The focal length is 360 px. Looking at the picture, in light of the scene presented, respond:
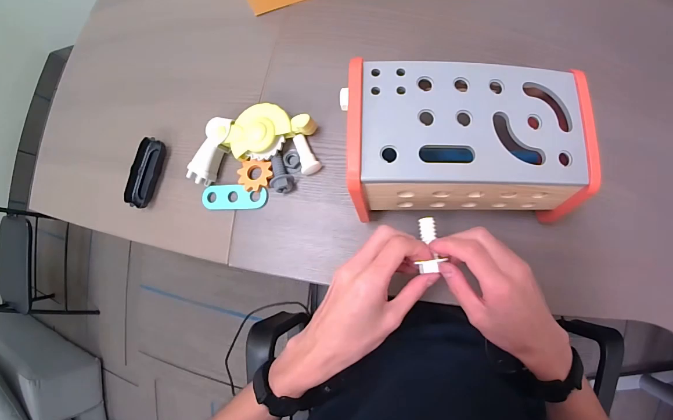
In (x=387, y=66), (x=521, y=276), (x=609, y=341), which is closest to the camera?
(x=521, y=276)

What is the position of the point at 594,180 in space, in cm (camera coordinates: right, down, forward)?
(25.0, -3.0, 28.0)

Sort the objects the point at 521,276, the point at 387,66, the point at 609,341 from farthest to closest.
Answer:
1. the point at 609,341
2. the point at 387,66
3. the point at 521,276

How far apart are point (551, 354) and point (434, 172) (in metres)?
0.212

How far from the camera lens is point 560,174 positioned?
291 mm

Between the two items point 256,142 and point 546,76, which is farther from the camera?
point 256,142

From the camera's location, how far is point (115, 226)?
54.7 centimetres

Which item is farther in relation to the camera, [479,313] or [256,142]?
[256,142]

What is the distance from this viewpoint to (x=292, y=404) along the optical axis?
1.068ft

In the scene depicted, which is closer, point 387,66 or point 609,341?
point 387,66

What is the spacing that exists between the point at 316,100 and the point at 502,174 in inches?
12.01

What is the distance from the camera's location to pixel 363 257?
31.1cm

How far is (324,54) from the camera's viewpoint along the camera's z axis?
20.27 inches

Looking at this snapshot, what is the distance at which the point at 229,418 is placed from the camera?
325 mm

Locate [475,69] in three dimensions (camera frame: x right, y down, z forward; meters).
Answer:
(0.133, -0.140, 0.312)

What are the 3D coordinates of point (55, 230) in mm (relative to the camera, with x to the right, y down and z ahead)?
(-1358, 88, 1316)

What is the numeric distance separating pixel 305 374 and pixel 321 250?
19.7 centimetres

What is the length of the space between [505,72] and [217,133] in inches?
14.90

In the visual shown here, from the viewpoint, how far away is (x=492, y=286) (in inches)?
10.83

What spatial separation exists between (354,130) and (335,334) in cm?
18.4

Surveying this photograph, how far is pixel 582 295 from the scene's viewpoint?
424 millimetres

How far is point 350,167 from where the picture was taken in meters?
0.319

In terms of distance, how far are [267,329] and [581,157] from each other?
46.3 centimetres
